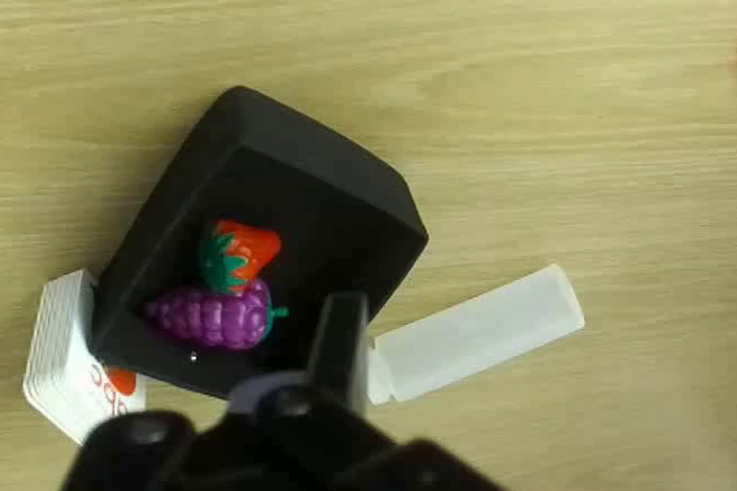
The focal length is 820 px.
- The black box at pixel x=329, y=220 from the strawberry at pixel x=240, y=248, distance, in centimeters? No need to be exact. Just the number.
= 7
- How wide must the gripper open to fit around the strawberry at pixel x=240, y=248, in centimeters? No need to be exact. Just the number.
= 4
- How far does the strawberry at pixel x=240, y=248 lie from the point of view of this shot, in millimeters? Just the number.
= 485
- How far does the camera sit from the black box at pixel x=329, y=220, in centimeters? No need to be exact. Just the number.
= 54
